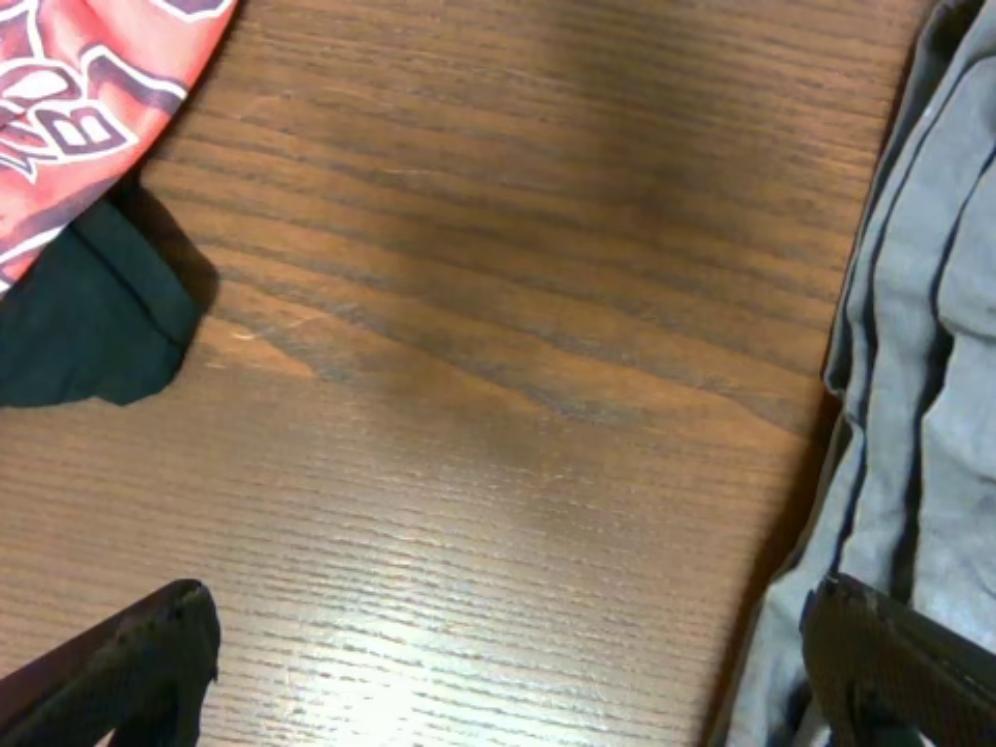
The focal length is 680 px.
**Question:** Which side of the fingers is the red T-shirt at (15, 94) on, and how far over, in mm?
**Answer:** 144 mm left.

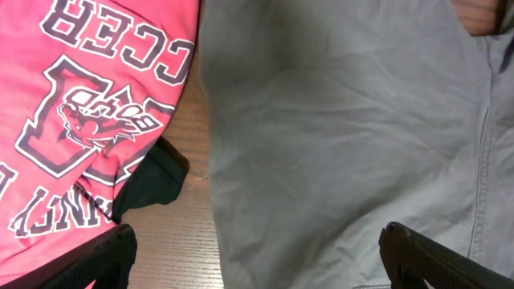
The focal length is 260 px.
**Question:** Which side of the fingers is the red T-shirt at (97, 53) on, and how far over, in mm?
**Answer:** 155 mm left.

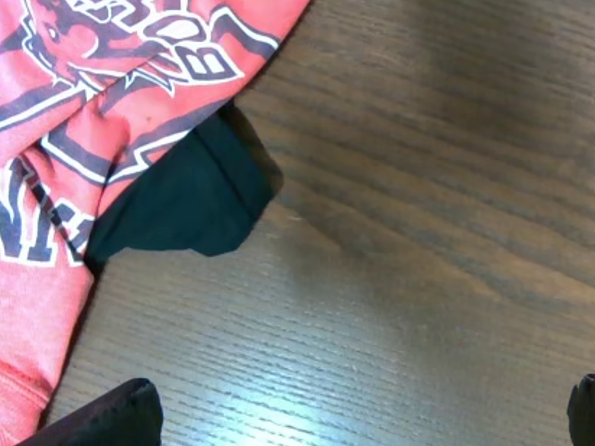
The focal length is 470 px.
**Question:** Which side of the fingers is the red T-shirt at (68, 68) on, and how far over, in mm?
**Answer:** 118 mm left.

